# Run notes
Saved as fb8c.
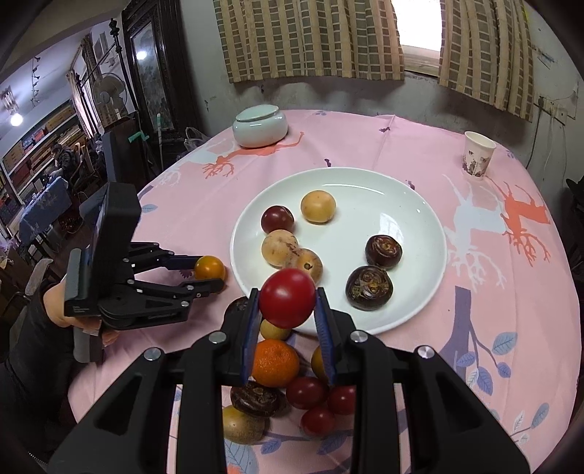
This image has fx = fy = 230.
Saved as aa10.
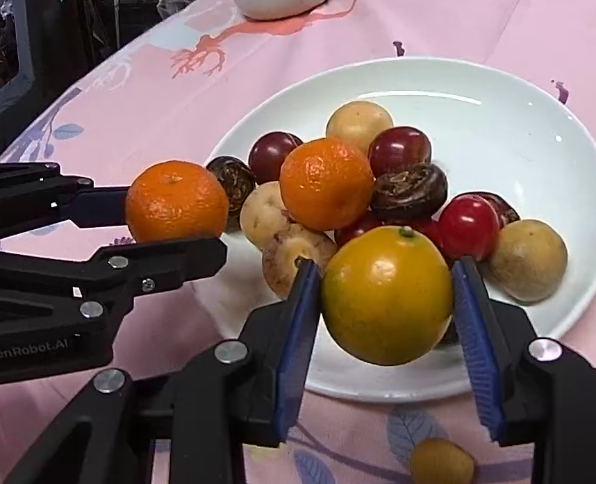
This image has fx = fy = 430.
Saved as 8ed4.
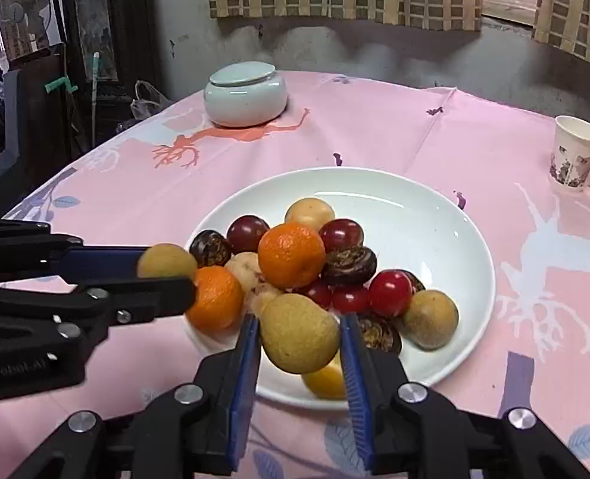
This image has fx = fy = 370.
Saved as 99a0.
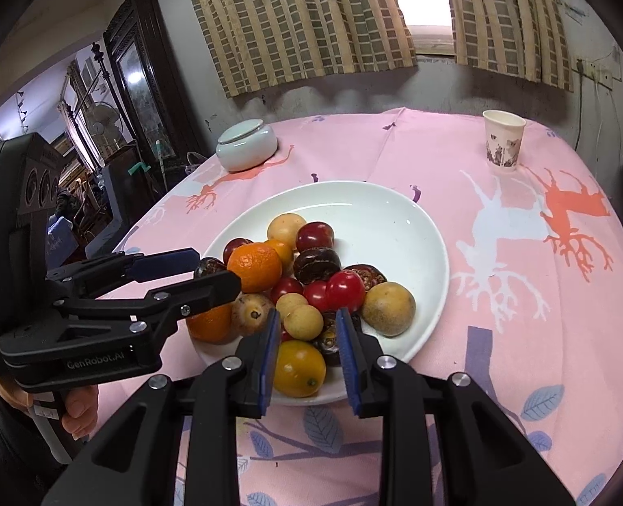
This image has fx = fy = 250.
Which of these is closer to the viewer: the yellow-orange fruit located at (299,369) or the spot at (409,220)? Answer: yellow-orange fruit located at (299,369)
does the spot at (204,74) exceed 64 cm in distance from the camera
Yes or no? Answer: Yes
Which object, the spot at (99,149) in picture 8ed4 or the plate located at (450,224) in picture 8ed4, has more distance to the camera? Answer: spot at (99,149) in picture 8ed4
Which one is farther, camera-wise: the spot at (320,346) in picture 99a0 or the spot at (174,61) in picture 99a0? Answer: spot at (174,61) in picture 99a0
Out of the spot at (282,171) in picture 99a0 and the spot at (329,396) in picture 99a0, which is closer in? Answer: spot at (329,396) in picture 99a0
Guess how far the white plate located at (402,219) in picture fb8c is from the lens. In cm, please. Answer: 27.3
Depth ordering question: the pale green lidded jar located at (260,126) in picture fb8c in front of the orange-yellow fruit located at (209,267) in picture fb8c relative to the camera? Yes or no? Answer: No
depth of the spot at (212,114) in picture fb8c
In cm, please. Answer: 133.4
